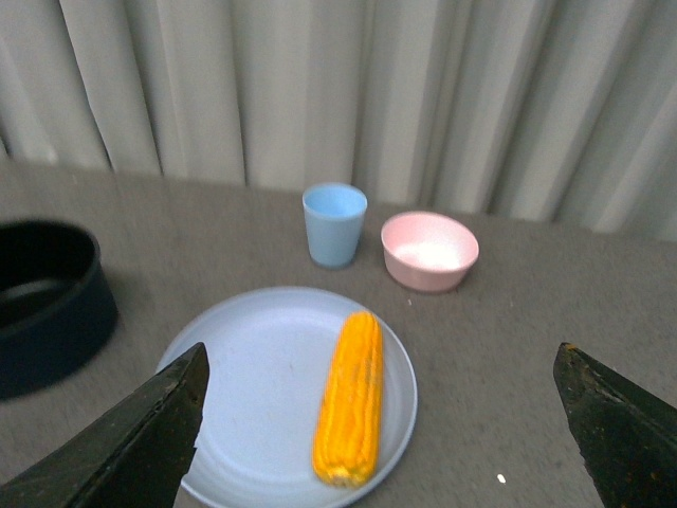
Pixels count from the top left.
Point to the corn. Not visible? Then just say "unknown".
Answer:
(349, 397)
